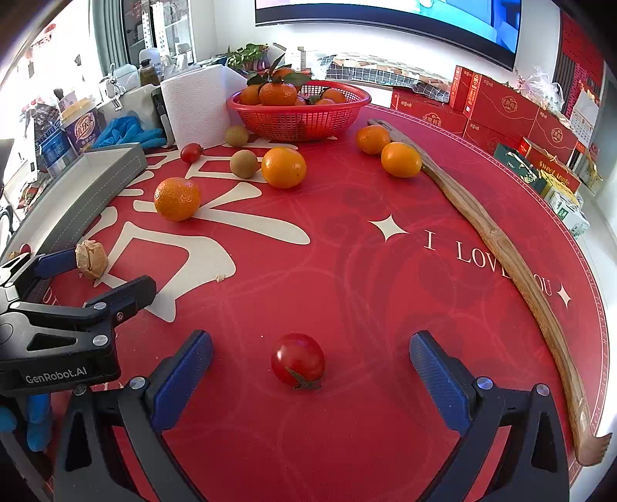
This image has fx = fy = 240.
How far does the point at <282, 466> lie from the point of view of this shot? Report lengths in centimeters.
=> 8
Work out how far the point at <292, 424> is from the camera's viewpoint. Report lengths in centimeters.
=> 9
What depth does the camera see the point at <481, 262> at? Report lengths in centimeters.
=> 15
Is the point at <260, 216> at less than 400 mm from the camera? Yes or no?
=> Yes
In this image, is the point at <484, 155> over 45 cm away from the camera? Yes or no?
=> No
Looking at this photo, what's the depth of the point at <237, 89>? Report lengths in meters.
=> 0.23
